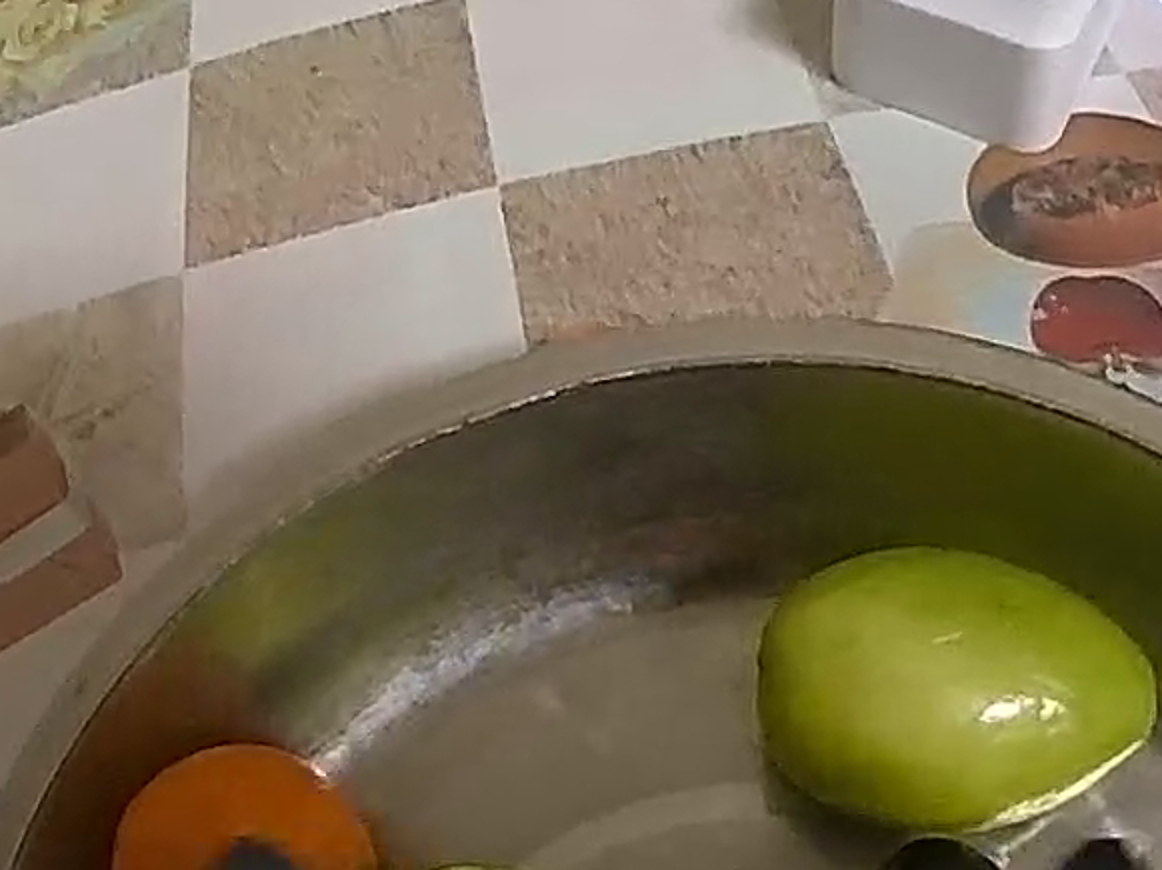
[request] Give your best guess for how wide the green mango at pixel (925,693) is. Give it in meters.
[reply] 0.037 meters.
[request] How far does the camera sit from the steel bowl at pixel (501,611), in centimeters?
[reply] 18.7 centimeters.
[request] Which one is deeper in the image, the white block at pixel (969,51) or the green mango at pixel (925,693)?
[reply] The white block.
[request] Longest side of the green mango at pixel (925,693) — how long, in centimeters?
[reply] 5.3 centimeters.
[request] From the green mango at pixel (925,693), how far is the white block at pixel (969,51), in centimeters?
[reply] 12.4 centimeters.
